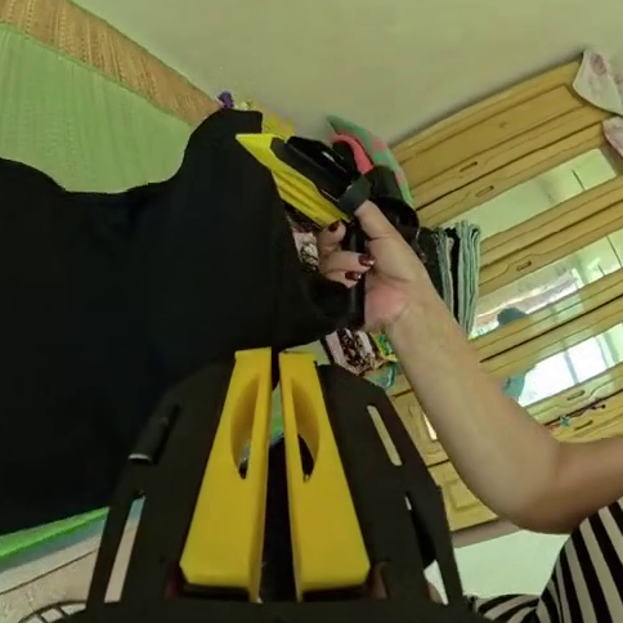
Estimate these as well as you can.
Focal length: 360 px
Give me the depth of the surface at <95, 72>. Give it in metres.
~0.61 m
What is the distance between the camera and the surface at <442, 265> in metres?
~1.44 m
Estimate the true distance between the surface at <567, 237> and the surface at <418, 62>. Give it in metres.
~1.08 m
